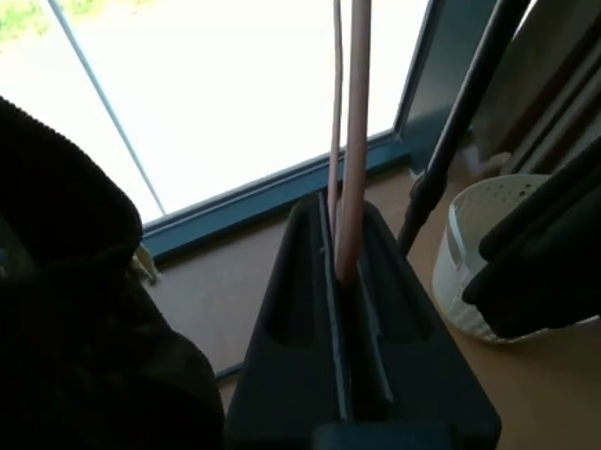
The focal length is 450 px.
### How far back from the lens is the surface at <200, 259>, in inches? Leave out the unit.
51.9

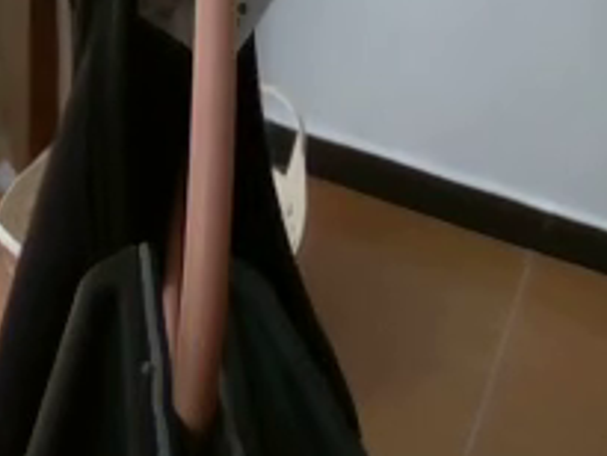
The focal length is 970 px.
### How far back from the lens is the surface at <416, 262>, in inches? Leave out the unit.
63.5

